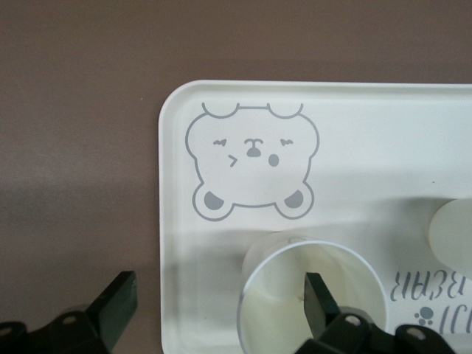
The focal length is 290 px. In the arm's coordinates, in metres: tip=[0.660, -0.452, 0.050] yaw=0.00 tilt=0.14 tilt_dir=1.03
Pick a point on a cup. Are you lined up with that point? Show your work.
Cup: at (451, 223)
Where the gripper would land: (219, 263)
Offset right in the image ~ 0.172 m
Offset up in the image ~ 0.030 m
Image right, in the arm's axes = (cos(yaw), sin(yaw)) = (cos(0.00), sin(0.00)) = (1.000, 0.000)
Image up, in the arm's axes = (-sin(yaw), cos(yaw)) = (0.000, 1.000)
Move = offset right * image right + offset up * image up = 0.172 * (1.000, 0.000) + 0.030 * (0.000, 1.000) = (0.172, 0.030) m
Goal = tip + move = (0.660, -0.452) + (0.172, 0.030) = (0.832, -0.422) m
Distance to move = sqrt(0.172**2 + 0.030**2) = 0.175 m
Lined up (within 0.02 m)? 0.175 >= 0.02, so no
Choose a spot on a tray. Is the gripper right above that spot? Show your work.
Tray: at (351, 165)
Where the gripper would land: (219, 263)
Offset right in the image ~ 0.106 m
Offset up in the image ~ 0.075 m
Image right, in the arm's axes = (cos(yaw), sin(yaw)) = (cos(0.00), sin(0.00)) = (1.000, 0.000)
Image up, in the arm's axes = (-sin(yaw), cos(yaw)) = (0.000, 1.000)
Move = offset right * image right + offset up * image up = 0.106 * (1.000, 0.000) + 0.075 * (0.000, 1.000) = (0.106, 0.075) m
Goal = tip + move = (0.660, -0.452) + (0.106, 0.075) = (0.766, -0.377) m
Distance to move = sqrt(0.106**2 + 0.075**2) = 0.130 m
Lined up (within 0.02 m)? 0.130 >= 0.02, so no
